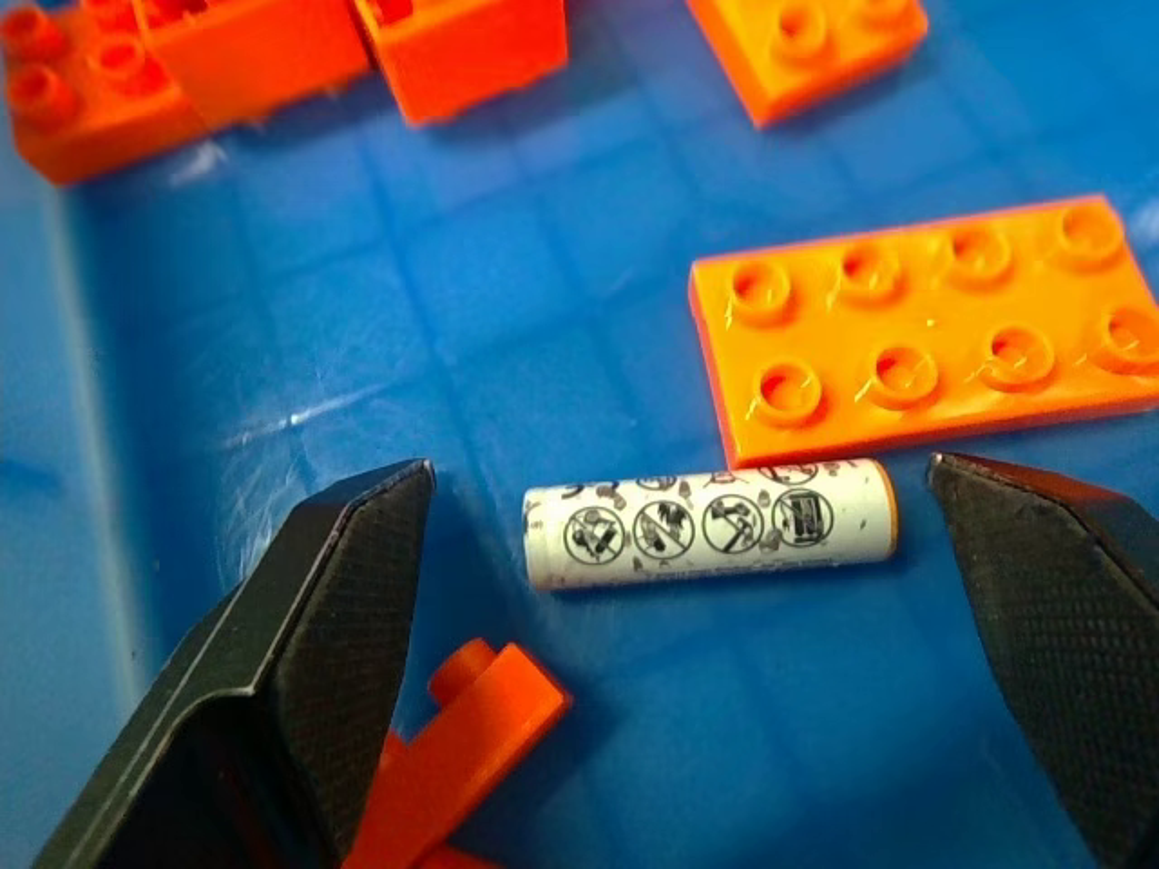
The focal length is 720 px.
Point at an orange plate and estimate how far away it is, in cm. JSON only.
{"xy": [940, 326], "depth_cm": 10.2}
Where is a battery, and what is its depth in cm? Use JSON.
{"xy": [710, 524], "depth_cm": 9.3}
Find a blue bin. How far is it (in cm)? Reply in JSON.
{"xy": [162, 455], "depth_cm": 11.0}
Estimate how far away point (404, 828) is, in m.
0.08
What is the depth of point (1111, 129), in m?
0.12
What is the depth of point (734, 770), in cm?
9.4
